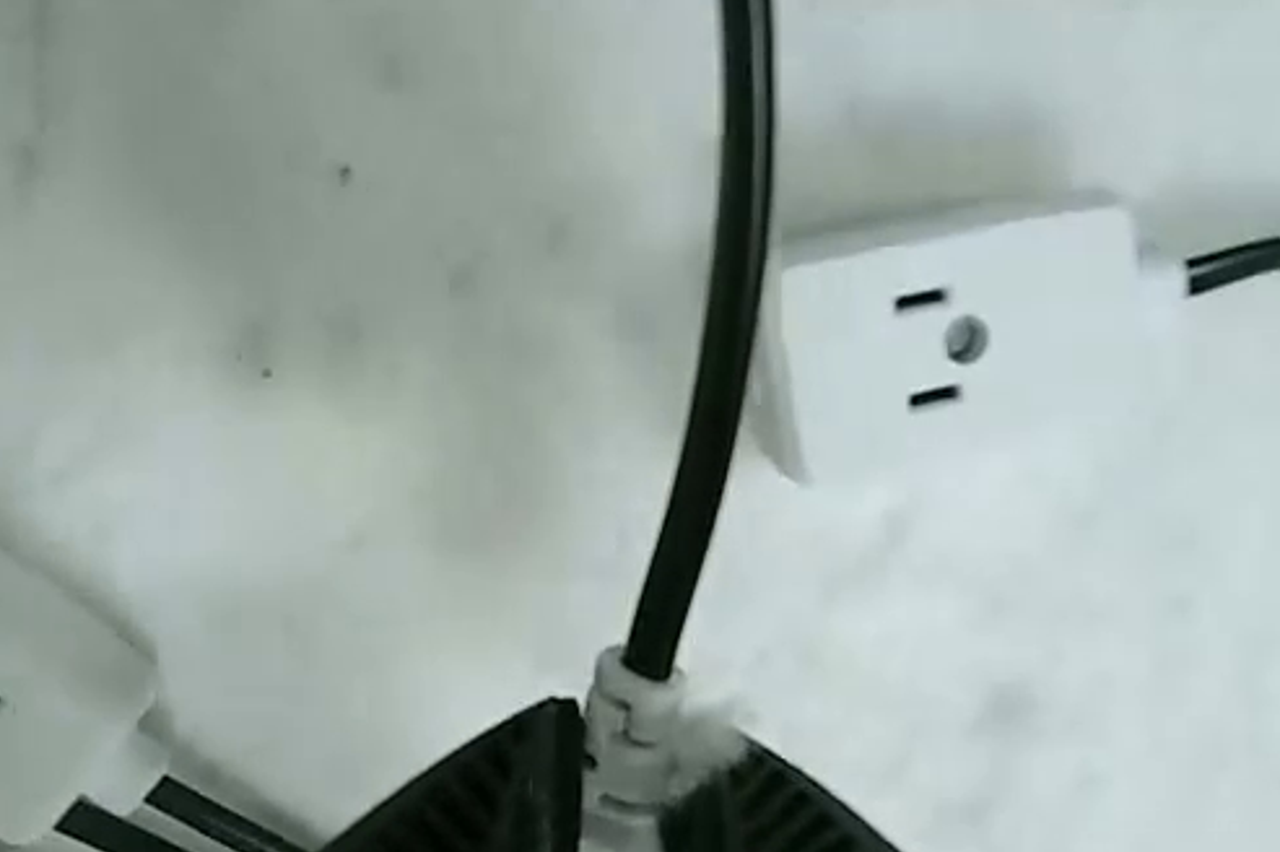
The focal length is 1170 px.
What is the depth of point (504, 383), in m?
0.16
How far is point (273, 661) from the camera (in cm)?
17.0
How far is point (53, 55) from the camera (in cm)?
14.4
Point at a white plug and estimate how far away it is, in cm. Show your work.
Position in the image: (912, 338)
Endpoints: (943, 219), (983, 439)
Size in the image = √((983 - 943)² + (439 - 219)²) = 224 px
Physical size ≈ 2.7 cm
Depth = focal length × physical size / size in the image = 1170 × 2.7 / 224 = 14.1 cm
